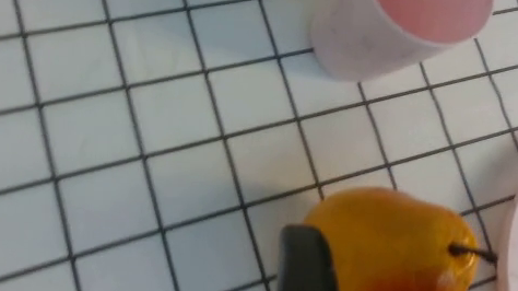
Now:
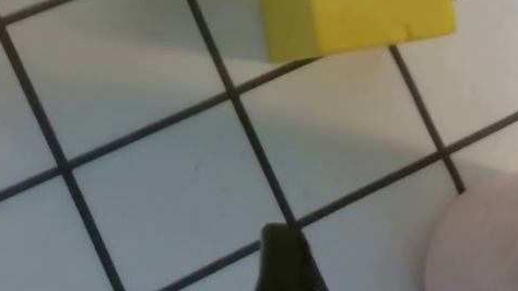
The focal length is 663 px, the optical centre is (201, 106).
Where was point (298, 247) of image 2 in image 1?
on the gripper
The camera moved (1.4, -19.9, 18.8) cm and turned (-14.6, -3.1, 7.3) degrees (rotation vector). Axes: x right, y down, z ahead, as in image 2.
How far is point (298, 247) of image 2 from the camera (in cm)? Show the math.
Same point in image 1: it moves with the camera, so can't triangulate
Depth by eye ≈ 10.1 cm
